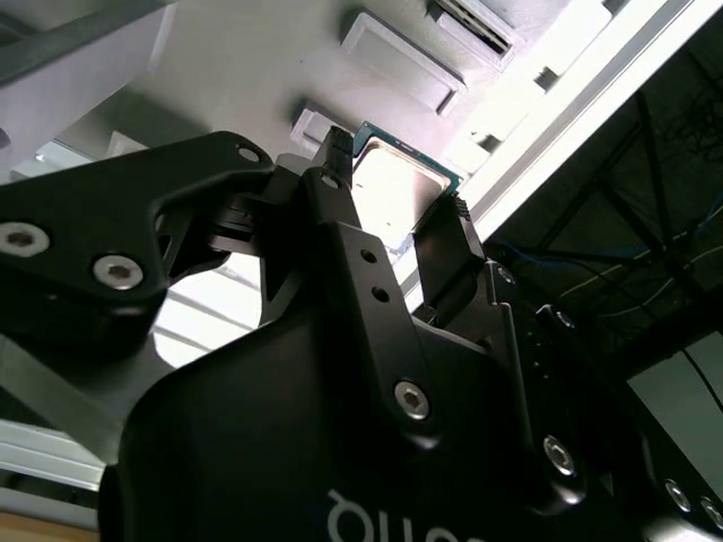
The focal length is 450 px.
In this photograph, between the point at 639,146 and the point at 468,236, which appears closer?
the point at 468,236

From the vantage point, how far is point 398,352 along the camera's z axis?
7.4cm

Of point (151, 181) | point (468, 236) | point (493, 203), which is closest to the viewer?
point (151, 181)

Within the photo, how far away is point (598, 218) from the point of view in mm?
1220

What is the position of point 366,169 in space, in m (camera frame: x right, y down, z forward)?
(0.002, -0.032, 0.146)

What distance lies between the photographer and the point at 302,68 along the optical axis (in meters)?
0.206

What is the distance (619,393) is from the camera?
10.5 centimetres

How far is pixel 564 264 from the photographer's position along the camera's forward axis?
131.4cm

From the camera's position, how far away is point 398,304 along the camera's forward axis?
0.280 feet

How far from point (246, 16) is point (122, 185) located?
14.8 cm

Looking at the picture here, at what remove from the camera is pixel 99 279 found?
0.206 ft

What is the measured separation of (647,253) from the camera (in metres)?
1.277

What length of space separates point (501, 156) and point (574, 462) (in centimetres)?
19.6

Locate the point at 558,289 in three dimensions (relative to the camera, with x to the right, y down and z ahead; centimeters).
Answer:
(62.0, 6.3, 138.7)

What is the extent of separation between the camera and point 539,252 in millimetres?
1202

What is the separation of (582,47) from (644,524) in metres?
0.203

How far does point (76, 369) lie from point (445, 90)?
0.188 meters

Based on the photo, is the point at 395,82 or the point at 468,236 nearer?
the point at 468,236

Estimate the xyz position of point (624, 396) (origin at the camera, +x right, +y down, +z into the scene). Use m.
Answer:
(0.062, 0.030, 0.104)

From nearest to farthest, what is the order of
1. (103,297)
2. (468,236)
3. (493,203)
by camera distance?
(103,297), (468,236), (493,203)

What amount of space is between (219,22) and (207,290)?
0.170m

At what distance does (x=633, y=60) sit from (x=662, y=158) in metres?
1.147
